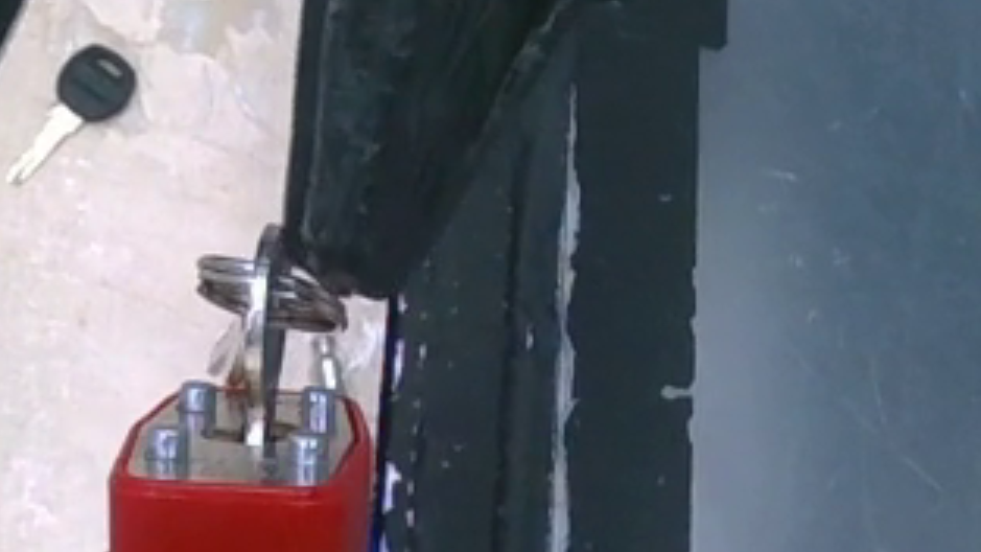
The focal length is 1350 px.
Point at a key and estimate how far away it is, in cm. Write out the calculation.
Location: (95, 86)
Endpoints: (10, 169), (121, 58)
Apparent span = sqrt((121 - 10)^2 + (169 - 58)^2) = 157 px
Physical span: about 6.0 cm
Depth = focal length * physical span / apparent span = 1350 * 6.0 / 157 = 51.6 cm
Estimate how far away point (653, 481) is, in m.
0.486
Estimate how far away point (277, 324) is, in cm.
10.5
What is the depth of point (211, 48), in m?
0.522
